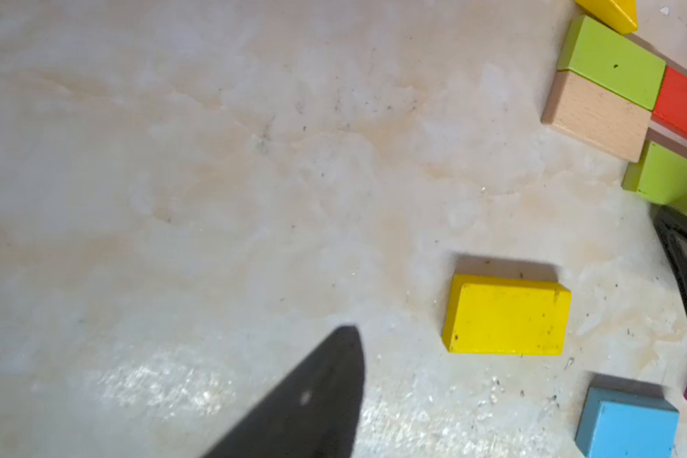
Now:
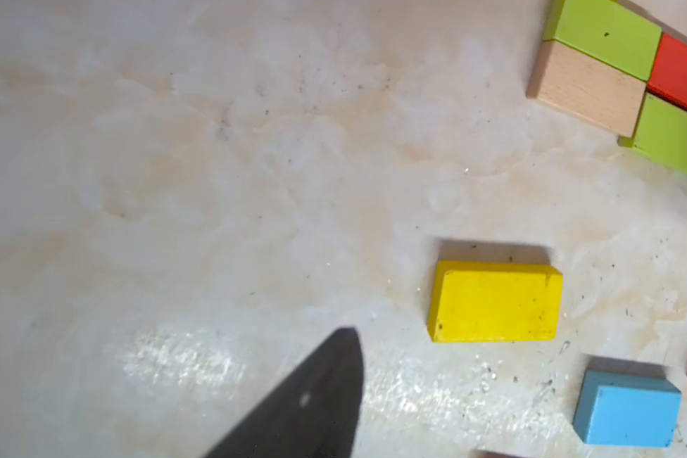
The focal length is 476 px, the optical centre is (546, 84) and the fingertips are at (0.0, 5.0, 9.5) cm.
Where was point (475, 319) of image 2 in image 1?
[487, 332]
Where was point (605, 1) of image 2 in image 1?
[615, 35]
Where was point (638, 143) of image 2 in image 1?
[644, 169]
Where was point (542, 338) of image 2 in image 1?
[549, 353]
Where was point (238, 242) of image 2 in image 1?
[272, 249]
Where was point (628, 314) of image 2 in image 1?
[630, 334]
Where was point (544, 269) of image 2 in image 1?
[553, 286]
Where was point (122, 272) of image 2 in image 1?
[165, 274]
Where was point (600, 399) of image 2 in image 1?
[602, 415]
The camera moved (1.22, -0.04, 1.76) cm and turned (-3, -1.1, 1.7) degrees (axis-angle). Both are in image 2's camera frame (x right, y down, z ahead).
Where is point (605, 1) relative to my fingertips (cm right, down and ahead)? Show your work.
In image 1: (615, 35)
Lens distortion: small
Corrected for the turn = (615, 35) rotated by (3, 1.1, -1.7) degrees = (623, 7)
Disparity in x = 623 - 605 = 18 px
Pixels from centre = 623 - 546 = 77 px
Depth = (focal length * move right - pixels from centre * move ahead) / disparity = (476 * 1.22 - 77 * 1.76) / 18 = (580.72 - 135.52) / 18 = 445.2 / 18 = 24.7 cm
Right of the camera ≈ 3.1 cm
Down from the camera ≈ -4.0 cm
From the fingertips = (right, down, depth) - fingertips = (3.1, -4.0, 24.7) - (0.0, 5.0, 9.5) = (3.1, -9.0, 15.2) cm
Between the fingers? no
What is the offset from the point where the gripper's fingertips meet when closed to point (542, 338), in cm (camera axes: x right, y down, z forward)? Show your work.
In image 1: (549, 353)
Lens distortion: small
Corrected for the turn = (549, 353) rotated by (3, 1.1, -1.7) degrees = (565, 321)
Disparity in x = 565 - 542 = 23 px
Pixels from centre = 565 - 546 = 19 px
Depth = (focal length * move right - pixels from centre * move ahead) / disparity = (476 * 1.22 - 19 * 1.76) / 23 = (580.72 - 33.44) / 23 = 547.28 / 23 = 23.8 cm
Right of the camera ≈ -0.2 cm
Down from the camera ≈ 11.9 cm
From the fingertips = (right, down, depth) - fingertips = (-0.2, 11.9, 23.8) - (0.0, 5.0, 9.5) = (-0.2, 6.9, 14.3) cm
Between the fingers? no
